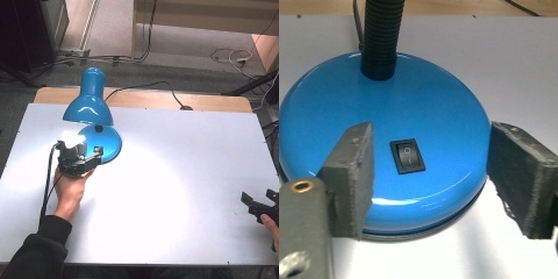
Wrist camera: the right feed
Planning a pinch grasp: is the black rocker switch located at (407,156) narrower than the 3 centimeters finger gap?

Yes

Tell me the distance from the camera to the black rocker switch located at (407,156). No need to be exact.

The scene depth at the black rocker switch located at (407,156) is 14 centimeters.

